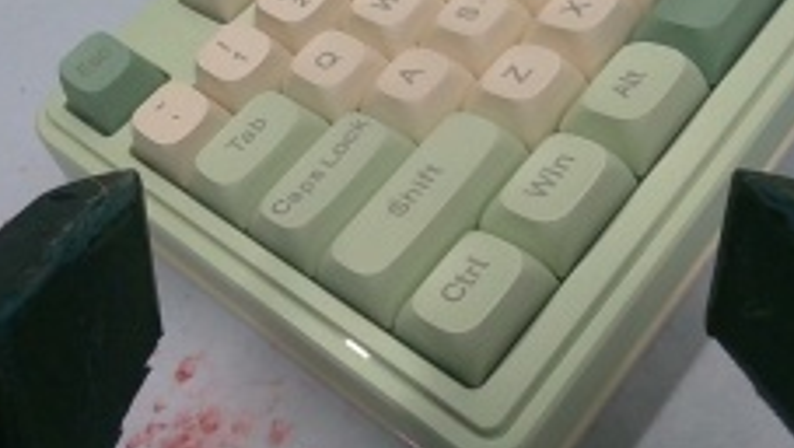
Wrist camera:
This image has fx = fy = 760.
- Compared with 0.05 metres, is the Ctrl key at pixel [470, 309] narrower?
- yes
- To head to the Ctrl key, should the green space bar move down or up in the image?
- down
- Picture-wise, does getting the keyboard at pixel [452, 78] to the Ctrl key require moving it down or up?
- down
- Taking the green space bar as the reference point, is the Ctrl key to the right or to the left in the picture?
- left
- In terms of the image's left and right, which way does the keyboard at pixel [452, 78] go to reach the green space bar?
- right
